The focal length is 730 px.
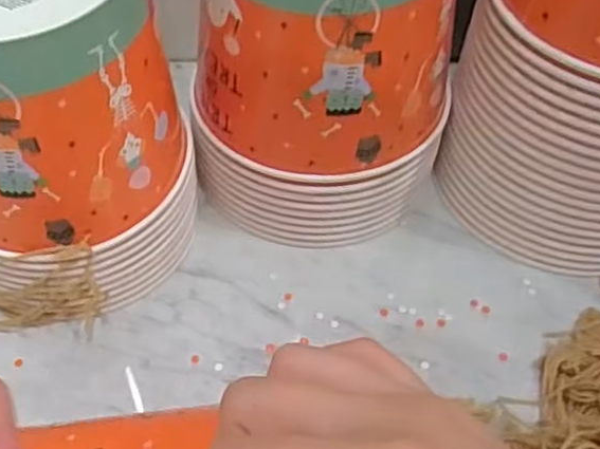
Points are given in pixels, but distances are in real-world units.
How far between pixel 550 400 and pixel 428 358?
68 millimetres

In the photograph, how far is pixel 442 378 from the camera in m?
0.43

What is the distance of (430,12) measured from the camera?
38.3 cm

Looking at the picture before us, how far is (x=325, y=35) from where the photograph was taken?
0.37 meters

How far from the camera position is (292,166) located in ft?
1.40

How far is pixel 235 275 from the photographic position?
468 millimetres

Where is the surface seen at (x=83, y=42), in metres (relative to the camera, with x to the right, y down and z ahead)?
(-0.096, -0.081, 0.314)

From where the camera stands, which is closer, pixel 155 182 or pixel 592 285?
pixel 155 182

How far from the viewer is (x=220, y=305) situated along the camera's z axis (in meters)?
0.45

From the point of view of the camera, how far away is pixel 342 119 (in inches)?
16.01

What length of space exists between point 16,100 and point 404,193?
0.834 ft

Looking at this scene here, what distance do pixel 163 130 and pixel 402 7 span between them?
138 mm

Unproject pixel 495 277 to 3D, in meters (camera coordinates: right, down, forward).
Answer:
(0.122, 0.034, 0.483)

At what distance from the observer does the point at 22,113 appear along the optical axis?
12.63 inches

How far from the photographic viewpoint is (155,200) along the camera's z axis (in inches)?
16.03

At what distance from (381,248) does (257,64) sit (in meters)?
0.16

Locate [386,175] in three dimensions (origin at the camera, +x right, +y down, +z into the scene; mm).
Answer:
(51, -29, 451)

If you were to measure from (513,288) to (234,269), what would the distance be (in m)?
0.17

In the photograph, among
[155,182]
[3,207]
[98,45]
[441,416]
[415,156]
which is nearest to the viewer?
[441,416]

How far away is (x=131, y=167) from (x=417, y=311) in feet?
0.65

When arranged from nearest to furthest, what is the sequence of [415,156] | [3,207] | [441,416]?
[441,416] → [3,207] → [415,156]

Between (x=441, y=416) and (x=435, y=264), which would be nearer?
(x=441, y=416)

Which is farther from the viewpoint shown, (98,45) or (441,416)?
(98,45)
